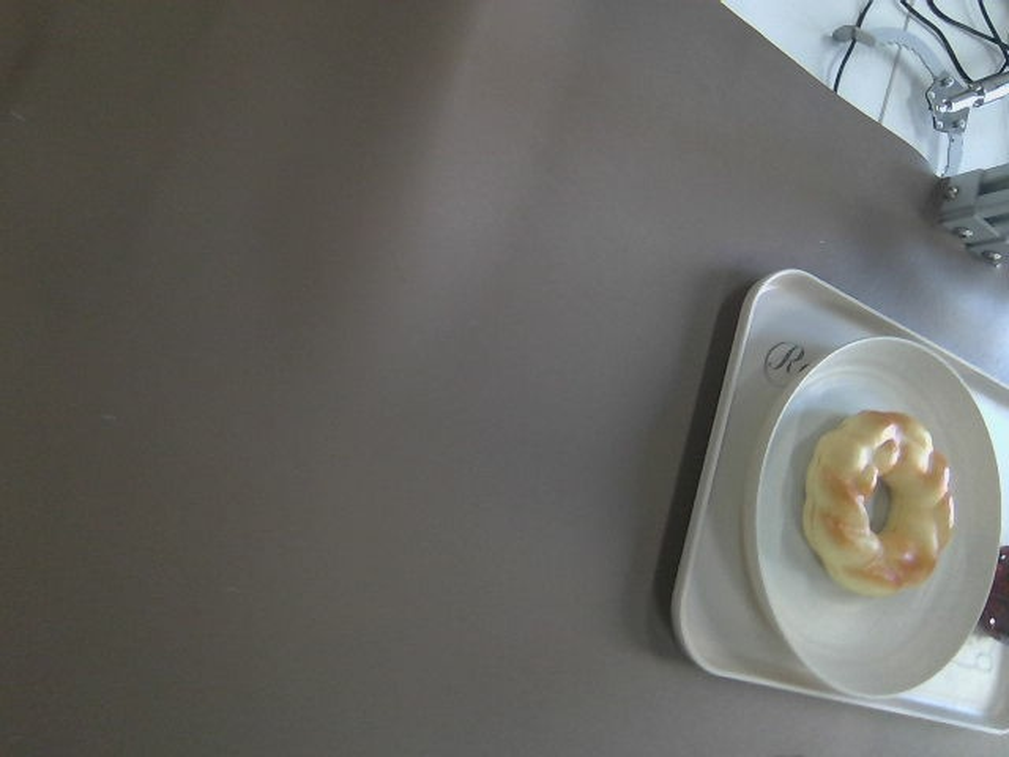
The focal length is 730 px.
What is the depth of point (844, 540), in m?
0.37
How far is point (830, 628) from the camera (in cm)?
37.1
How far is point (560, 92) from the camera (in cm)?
33.0
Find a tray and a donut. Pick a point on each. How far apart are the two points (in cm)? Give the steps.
Tray: pixel (796, 319), depth ≈ 39.6 cm
Donut: pixel (877, 445), depth ≈ 38.0 cm
Difference across the image ≈ 7.6 cm
Depth difference = 39.6 - 38.0 = 1.6 cm
Total distance = √(difference across the image² + depth difference²) = √(7.6² + 1.6²) = 7.8 cm
